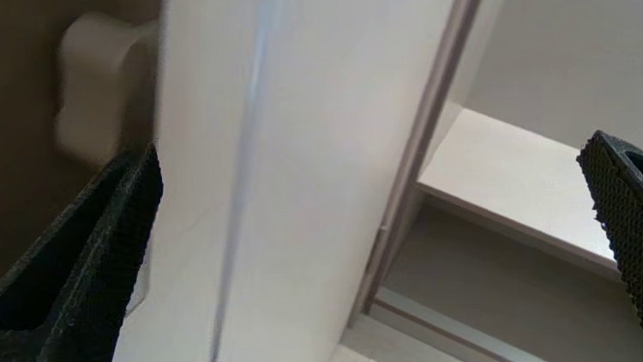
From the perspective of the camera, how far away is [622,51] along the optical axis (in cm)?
118.3

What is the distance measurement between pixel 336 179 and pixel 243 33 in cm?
34.5

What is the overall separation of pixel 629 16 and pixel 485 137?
392 mm

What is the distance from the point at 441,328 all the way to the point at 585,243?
1.234ft

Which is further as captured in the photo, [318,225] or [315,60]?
[318,225]

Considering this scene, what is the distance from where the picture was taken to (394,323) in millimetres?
1301

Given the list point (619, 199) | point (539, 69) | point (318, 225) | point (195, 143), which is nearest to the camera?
point (619, 199)

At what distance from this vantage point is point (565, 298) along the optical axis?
1441 millimetres

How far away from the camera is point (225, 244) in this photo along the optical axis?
387 millimetres

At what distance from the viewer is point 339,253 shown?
2.674ft

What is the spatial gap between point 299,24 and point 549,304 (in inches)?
50.54

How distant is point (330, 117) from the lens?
0.51 meters

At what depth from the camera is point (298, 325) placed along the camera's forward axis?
2.426 ft

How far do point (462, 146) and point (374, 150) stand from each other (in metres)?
0.59

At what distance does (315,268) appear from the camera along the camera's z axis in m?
0.70

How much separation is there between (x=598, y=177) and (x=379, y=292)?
1226 millimetres

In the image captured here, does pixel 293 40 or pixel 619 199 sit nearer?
pixel 619 199

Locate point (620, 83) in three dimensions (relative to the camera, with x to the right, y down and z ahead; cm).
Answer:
(65.8, -21.4, 121.6)

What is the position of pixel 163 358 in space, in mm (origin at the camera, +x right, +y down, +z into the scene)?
(-102, 115, 361)

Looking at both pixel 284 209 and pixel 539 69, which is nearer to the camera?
pixel 284 209

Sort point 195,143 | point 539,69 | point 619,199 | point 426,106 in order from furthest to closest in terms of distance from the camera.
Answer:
point 539,69 → point 426,106 → point 195,143 → point 619,199

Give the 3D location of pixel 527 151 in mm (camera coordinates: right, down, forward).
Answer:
(487, -70, 1313)

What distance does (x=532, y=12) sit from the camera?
1207mm
